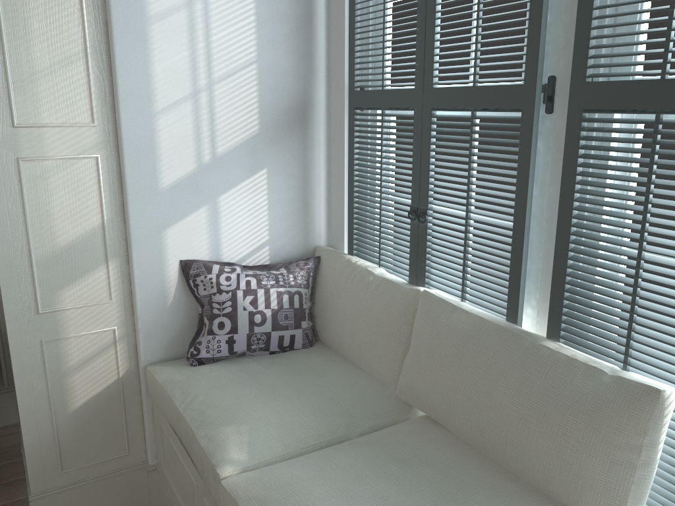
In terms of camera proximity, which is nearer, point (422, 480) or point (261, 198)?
point (422, 480)

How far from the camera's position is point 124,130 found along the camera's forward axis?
193 cm

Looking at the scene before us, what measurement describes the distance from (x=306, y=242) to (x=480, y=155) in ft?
3.15

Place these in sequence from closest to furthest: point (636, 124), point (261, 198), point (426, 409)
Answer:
point (636, 124)
point (426, 409)
point (261, 198)

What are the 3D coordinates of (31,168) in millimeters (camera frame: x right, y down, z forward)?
(-965, -265, 1846)

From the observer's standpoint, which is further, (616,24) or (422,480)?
(422,480)

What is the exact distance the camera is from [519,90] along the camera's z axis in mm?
1456

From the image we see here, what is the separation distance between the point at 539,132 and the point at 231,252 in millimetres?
1206

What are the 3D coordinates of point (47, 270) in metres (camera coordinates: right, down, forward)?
(-0.96, 0.06, 1.93)

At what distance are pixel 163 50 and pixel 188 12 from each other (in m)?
0.15

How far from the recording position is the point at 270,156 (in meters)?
2.21

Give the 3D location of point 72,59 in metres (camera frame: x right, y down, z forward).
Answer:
(-0.83, -0.61, 1.84)

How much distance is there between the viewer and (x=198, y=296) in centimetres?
213

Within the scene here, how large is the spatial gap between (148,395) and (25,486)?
2.53 ft

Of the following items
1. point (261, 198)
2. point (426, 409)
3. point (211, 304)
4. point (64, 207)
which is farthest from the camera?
point (261, 198)

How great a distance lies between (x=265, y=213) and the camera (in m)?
2.25

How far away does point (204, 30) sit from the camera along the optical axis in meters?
1.99

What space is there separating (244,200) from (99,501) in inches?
49.1

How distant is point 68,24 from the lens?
1814 mm

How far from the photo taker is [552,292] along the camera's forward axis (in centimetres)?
145

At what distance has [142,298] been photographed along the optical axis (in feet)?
6.81

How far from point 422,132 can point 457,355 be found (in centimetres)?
69
